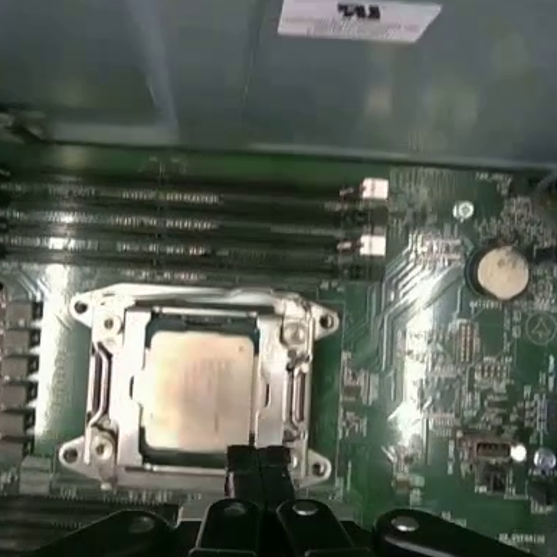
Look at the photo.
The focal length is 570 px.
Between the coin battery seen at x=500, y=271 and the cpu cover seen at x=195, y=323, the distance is 12 cm.
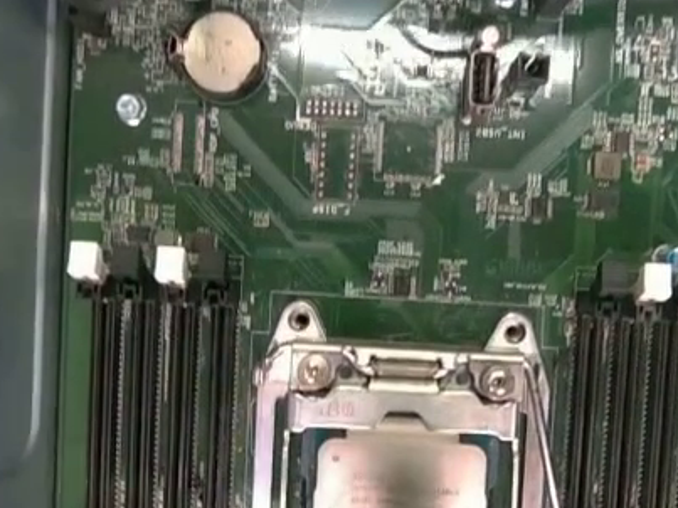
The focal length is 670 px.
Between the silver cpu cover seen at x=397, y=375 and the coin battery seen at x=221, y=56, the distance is 9 cm.
